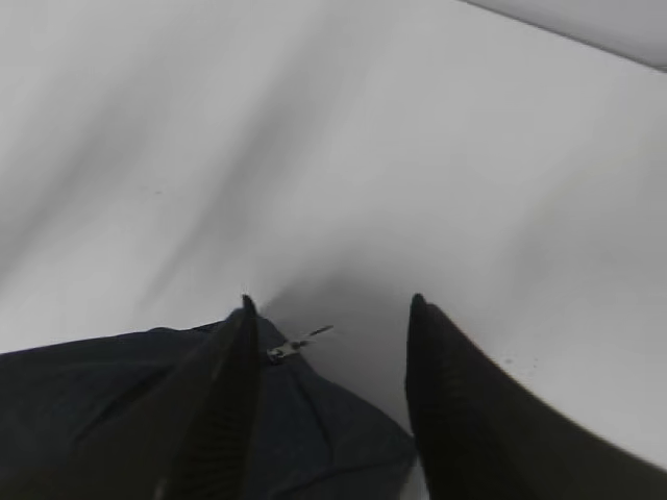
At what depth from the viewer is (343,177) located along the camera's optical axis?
337 millimetres

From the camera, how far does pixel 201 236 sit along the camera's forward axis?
0.377 metres

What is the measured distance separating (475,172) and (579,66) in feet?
0.263

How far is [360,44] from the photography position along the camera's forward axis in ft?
1.172

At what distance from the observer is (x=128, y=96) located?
45.4 centimetres

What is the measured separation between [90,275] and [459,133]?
0.310 meters

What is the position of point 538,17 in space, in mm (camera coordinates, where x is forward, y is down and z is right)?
(309, -128, 121)

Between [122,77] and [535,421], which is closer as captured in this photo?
[535,421]

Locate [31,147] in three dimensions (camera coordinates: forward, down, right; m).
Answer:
(0.499, -0.081, -0.294)

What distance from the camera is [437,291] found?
0.291m

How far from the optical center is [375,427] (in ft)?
0.906

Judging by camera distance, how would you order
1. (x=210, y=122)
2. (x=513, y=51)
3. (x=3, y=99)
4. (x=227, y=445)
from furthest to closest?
(x=3, y=99)
(x=210, y=122)
(x=513, y=51)
(x=227, y=445)

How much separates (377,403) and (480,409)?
22.5cm

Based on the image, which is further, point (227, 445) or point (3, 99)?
point (3, 99)

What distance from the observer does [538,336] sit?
0.263m

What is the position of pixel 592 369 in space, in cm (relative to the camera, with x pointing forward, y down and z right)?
(24.9, 6.7, 12.4)

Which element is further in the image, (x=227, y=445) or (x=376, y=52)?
(x=376, y=52)

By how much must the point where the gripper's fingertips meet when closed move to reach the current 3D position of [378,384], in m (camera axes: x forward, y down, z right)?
(0.171, 0.062, 0.026)

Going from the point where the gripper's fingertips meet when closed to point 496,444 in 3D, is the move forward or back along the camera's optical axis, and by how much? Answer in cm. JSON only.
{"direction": "back", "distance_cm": 5.4}

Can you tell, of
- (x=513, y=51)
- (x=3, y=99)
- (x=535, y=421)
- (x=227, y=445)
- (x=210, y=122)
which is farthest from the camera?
(x=3, y=99)

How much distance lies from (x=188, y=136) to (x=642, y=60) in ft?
1.027

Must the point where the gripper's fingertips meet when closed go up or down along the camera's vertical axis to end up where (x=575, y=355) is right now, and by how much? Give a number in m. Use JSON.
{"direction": "down", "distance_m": 0.036}

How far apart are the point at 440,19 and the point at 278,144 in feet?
0.447

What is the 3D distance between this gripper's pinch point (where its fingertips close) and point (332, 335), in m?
0.195

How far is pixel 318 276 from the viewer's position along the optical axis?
326 millimetres

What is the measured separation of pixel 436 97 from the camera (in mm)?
321

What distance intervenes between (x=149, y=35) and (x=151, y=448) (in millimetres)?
468
